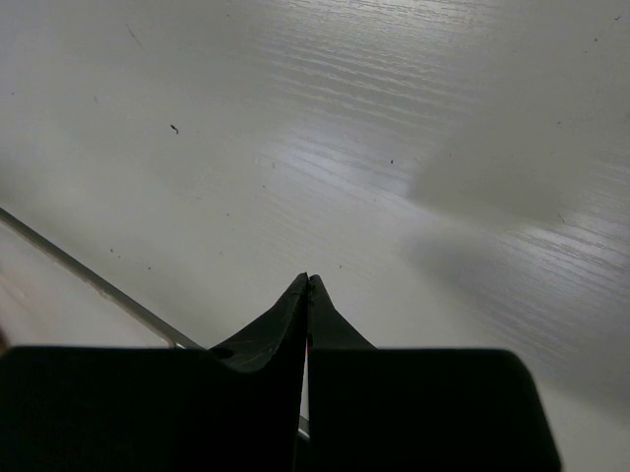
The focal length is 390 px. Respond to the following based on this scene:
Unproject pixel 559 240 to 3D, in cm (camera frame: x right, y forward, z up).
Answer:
(9.0, 14.6, -0.3)

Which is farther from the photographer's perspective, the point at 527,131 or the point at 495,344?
the point at 495,344

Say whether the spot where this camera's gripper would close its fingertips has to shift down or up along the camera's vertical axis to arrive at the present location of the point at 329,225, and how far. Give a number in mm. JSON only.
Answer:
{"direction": "up", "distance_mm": 23}

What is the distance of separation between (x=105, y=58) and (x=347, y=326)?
251 millimetres

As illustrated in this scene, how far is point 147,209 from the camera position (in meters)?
0.295

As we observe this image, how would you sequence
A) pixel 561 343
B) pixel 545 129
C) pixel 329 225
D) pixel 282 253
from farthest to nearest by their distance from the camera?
pixel 282 253 > pixel 329 225 > pixel 561 343 > pixel 545 129

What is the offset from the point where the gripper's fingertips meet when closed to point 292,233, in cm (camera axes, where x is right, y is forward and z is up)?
(-1.2, 7.2, 1.9)

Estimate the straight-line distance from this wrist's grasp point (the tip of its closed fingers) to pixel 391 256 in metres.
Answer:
0.058

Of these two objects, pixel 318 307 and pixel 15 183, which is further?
pixel 15 183

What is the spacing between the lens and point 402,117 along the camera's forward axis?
0.159 m

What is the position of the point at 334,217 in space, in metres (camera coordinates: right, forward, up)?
(0.005, 0.200, 0.008)

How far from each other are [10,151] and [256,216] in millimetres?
330

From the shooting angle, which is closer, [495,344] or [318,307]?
[318,307]

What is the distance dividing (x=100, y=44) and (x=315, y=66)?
0.163 meters

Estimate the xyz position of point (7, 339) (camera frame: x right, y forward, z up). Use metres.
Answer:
(-0.647, 0.781, -0.218)

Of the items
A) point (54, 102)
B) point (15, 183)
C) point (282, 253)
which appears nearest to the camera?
point (282, 253)

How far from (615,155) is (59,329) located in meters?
0.653

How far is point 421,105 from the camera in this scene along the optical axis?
0.152 metres

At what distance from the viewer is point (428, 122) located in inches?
6.06

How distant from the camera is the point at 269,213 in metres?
0.225

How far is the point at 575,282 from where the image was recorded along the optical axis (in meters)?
0.149

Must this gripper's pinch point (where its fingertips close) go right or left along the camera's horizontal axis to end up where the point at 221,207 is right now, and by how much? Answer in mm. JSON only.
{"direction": "left", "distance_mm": 59}

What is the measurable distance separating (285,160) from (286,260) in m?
0.062

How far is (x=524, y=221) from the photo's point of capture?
150 millimetres

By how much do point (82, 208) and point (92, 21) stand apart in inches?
7.06

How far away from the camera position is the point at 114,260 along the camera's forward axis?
0.364 meters

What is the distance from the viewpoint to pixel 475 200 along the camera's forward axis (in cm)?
15.6
